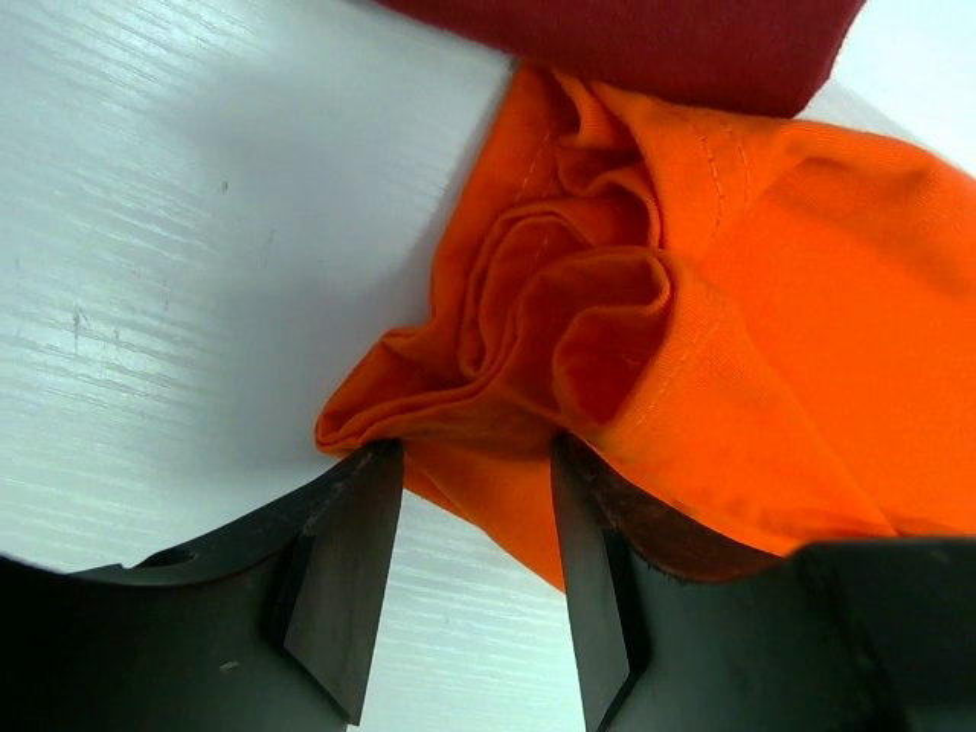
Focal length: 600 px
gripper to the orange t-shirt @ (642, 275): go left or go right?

right

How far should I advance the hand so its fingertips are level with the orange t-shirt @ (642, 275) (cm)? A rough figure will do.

1

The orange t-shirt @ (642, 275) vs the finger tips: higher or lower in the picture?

higher

